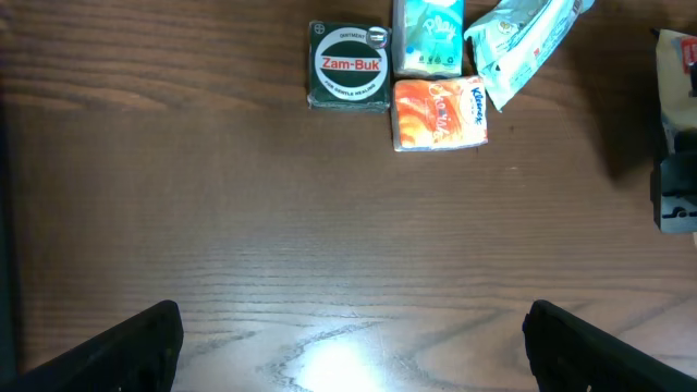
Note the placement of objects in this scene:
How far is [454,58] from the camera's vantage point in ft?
0.895

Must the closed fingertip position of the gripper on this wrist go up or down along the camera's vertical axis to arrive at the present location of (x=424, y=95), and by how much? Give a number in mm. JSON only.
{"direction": "up", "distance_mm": 112}

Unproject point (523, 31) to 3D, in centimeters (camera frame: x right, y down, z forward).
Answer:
(13.1, -12.6, 26.7)

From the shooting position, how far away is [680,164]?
245mm

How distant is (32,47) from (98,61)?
46mm

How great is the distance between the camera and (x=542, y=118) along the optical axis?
0.317 m

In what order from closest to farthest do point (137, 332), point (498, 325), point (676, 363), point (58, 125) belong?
point (137, 332)
point (58, 125)
point (498, 325)
point (676, 363)

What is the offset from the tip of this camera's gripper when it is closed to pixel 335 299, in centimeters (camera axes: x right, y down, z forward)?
(-1.2, 5.3, 20.2)

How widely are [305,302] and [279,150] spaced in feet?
0.417

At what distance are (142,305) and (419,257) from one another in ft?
0.752

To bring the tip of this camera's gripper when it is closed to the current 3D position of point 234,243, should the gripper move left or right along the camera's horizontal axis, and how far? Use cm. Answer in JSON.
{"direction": "left", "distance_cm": 9.4}

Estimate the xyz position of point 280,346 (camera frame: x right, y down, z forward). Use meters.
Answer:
(-0.059, 0.125, 0.293)

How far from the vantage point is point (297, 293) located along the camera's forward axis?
0.293 meters

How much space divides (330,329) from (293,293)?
44 millimetres

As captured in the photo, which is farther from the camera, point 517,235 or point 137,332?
point 517,235

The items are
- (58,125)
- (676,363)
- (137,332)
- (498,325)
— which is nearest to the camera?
(137,332)

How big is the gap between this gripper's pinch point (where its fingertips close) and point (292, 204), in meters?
0.203

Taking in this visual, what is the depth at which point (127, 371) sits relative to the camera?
0.076m

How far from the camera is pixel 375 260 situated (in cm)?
30.1

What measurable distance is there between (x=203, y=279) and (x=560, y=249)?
1.030 feet

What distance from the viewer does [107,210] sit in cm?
27.3

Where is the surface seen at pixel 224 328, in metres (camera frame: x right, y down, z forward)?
(-0.103, 0.107, 0.287)

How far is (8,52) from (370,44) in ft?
0.888

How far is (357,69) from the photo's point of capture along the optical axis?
0.270 m

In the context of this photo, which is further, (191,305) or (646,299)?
(646,299)

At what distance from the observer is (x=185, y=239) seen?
28.1cm
